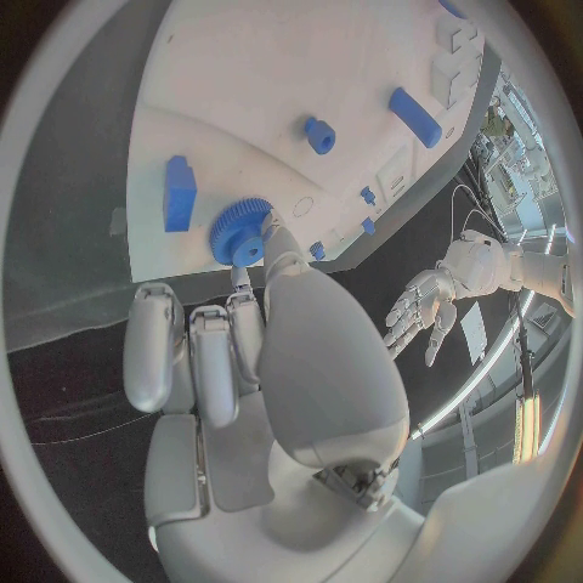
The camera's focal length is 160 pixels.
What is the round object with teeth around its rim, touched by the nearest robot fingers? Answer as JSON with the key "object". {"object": "gear"}
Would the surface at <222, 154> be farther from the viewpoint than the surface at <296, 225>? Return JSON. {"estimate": false}
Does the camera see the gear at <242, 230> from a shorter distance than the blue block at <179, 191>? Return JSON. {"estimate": false}
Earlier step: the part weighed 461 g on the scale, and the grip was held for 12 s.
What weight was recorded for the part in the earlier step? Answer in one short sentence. The part weighed 461 g.
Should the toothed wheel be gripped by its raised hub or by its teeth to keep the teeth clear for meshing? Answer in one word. Hub
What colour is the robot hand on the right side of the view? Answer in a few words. Silver and white
